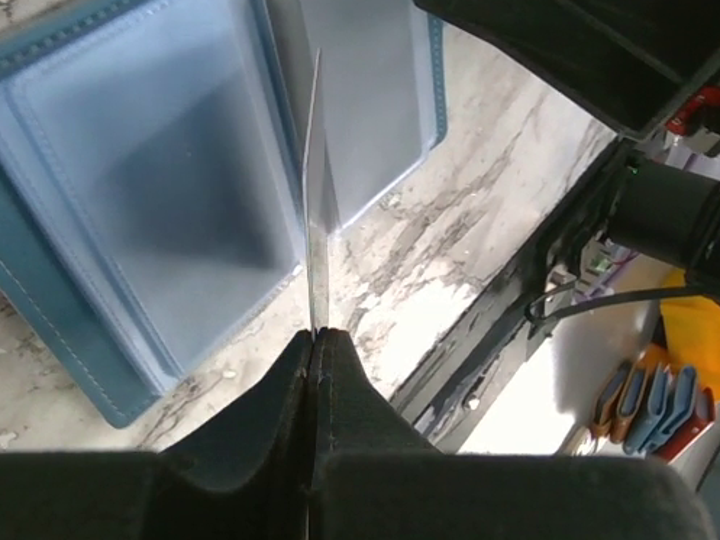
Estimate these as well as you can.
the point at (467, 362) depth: 372 mm.
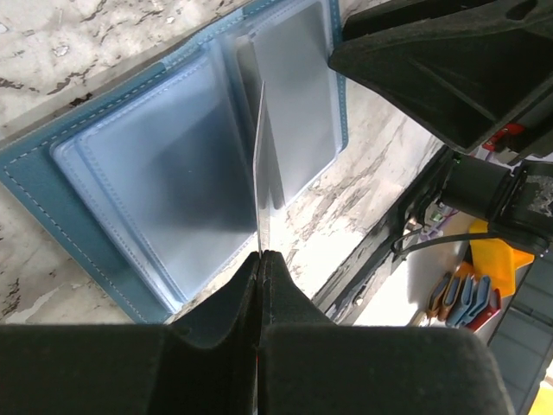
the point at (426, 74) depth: 166 mm.
